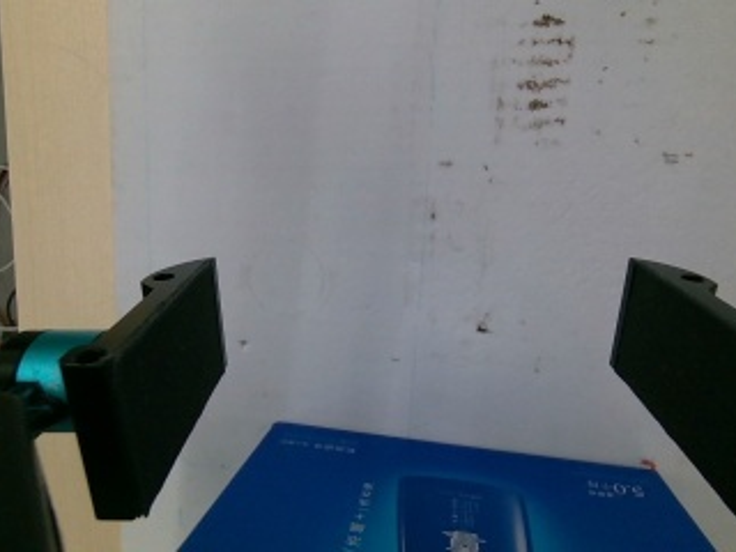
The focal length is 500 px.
| point (x=334, y=481) or point (x=290, y=258) in front | point (x=334, y=481) |
| front-most of point (x=702, y=410), point (x=242, y=60) | point (x=702, y=410) |
| point (x=730, y=527) to point (x=346, y=364) dist (meters) | 0.262 |
| farther of point (x=730, y=527) and point (x=677, y=21) | point (x=730, y=527) |
| distance from point (x=242, y=60) to point (x=334, y=481) (meters) | 0.251 |
